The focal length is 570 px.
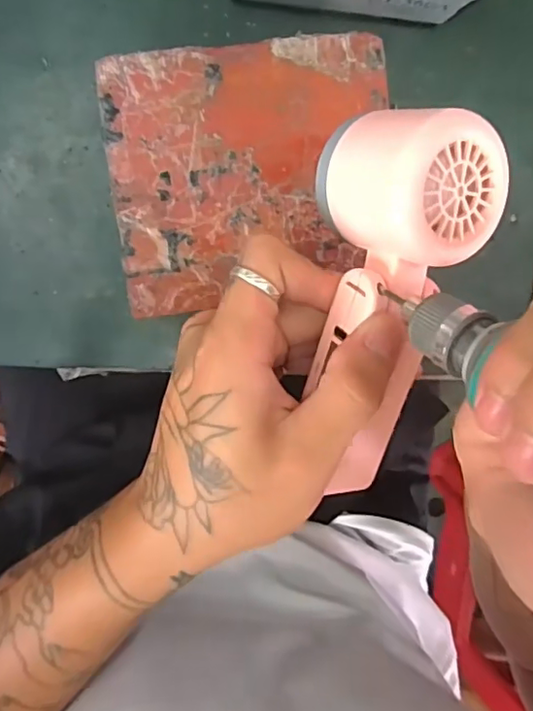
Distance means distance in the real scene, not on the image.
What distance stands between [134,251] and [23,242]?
0.275 feet

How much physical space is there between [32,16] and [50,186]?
9.2cm

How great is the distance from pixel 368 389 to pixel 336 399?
0.01 m

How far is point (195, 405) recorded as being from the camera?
0.737ft

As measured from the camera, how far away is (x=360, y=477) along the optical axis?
0.900 ft

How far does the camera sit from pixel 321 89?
0.28 m

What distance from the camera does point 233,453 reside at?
0.22 meters

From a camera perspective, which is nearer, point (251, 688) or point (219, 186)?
point (219, 186)

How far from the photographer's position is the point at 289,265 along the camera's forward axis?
0.22 m

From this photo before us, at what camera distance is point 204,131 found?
27.4 centimetres

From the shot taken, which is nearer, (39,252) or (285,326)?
(285,326)

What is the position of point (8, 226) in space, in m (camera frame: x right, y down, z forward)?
(-0.149, -0.076, 0.320)

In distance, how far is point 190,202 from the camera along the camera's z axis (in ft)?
0.93

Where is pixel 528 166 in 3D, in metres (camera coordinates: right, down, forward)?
(0.161, -0.118, 0.342)

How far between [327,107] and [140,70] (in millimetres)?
96

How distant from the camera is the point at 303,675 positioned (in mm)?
331

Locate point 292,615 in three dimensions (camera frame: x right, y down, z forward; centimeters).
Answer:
(1.5, 15.2, 37.9)

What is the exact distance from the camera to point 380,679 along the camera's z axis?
332 millimetres

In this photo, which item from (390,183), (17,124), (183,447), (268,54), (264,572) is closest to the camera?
(390,183)

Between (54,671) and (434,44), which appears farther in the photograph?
(434,44)

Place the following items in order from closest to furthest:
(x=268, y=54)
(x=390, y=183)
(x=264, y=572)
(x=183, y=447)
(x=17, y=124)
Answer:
1. (x=390, y=183)
2. (x=183, y=447)
3. (x=268, y=54)
4. (x=17, y=124)
5. (x=264, y=572)

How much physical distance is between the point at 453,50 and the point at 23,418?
1.461ft

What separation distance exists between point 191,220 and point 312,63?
0.10 meters
